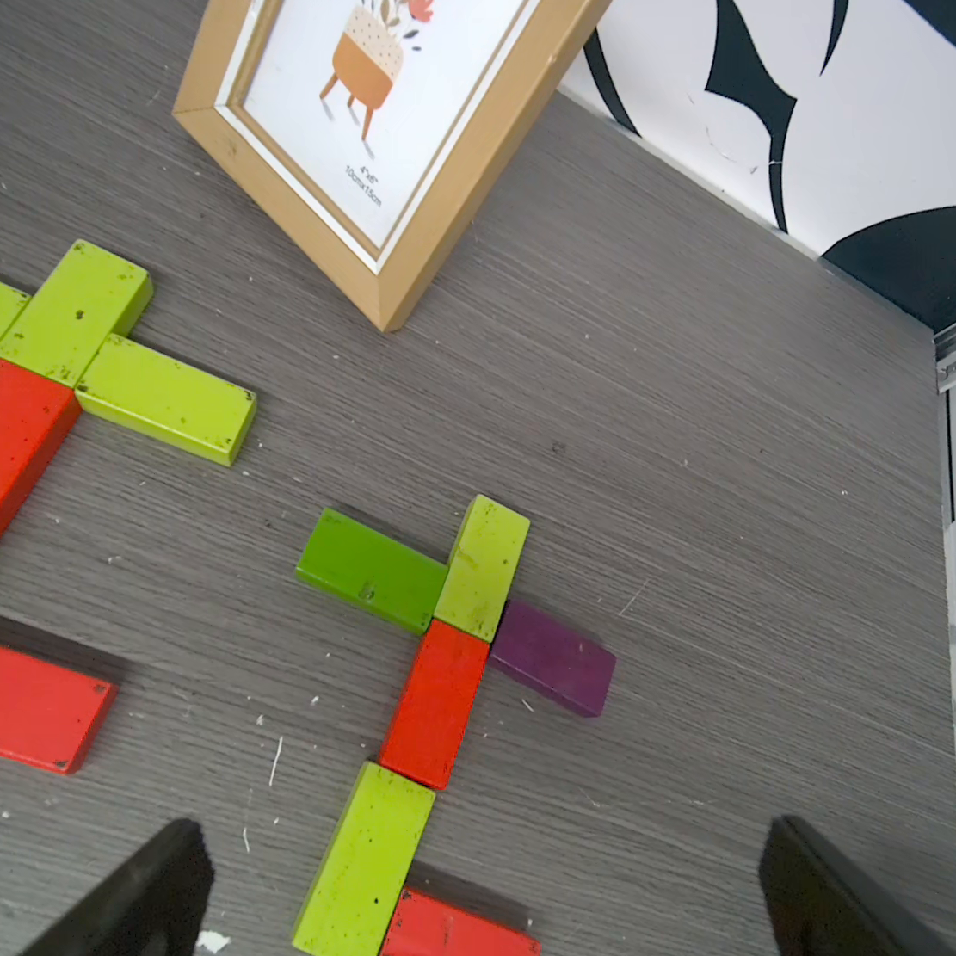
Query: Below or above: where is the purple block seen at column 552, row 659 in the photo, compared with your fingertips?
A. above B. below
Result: A. above
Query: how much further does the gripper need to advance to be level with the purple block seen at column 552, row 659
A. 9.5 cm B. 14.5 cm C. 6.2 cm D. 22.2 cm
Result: B. 14.5 cm
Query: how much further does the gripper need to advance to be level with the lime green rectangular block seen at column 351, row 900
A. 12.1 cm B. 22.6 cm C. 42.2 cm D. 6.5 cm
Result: D. 6.5 cm
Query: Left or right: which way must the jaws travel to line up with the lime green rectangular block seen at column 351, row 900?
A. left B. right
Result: A. left
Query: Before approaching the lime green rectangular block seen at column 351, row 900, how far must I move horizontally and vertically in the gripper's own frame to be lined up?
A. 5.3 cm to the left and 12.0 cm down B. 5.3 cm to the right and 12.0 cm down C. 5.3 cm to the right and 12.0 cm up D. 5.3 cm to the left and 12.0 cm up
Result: A. 5.3 cm to the left and 12.0 cm down
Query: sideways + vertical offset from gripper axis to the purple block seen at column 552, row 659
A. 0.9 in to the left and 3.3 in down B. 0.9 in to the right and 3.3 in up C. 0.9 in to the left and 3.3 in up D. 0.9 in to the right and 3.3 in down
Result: D. 0.9 in to the right and 3.3 in down
